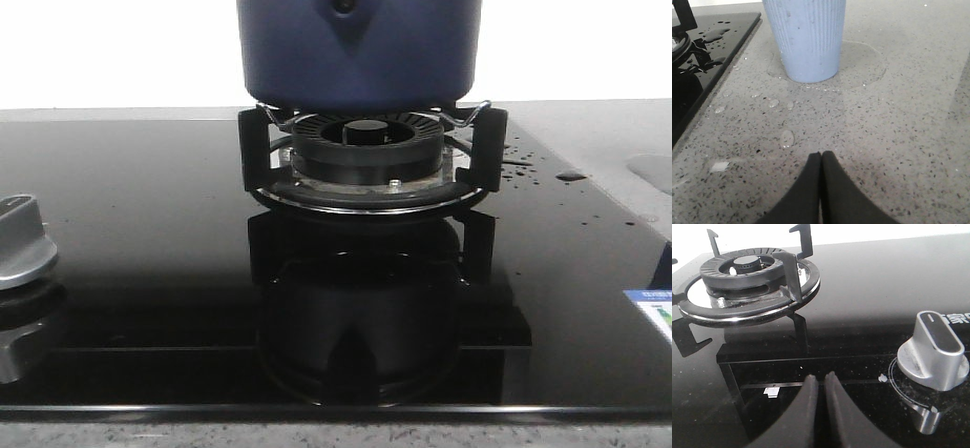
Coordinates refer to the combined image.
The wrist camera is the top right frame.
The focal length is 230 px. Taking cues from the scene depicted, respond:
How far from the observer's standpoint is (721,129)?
18.1 cm

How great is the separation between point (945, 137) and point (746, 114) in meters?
0.15

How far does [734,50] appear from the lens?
29.2 centimetres

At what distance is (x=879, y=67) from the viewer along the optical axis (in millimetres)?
246

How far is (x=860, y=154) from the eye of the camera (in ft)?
0.50

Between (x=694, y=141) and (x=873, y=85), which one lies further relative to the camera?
(x=873, y=85)

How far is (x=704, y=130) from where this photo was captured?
0.18 metres

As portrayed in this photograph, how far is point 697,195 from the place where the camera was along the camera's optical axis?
136 millimetres

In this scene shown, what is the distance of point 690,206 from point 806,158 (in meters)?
0.07

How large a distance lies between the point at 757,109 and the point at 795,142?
56 mm

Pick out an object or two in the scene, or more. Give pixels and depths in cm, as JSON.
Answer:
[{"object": "thin puddle", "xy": [862, 65], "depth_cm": 25.0}, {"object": "pale blue ribbed cup", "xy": [807, 37], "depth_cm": 18.9}]

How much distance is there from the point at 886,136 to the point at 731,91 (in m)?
0.15

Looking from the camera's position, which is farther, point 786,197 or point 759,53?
point 759,53

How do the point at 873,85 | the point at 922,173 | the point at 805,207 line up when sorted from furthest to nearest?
the point at 873,85 → the point at 922,173 → the point at 805,207

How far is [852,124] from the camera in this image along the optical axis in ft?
0.58

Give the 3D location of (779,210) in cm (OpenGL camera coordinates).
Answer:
(-1.2, -2.8, -6.3)

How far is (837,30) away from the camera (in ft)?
0.65

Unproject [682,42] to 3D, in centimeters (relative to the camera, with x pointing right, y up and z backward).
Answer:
(-18.6, 8.6, -30.5)
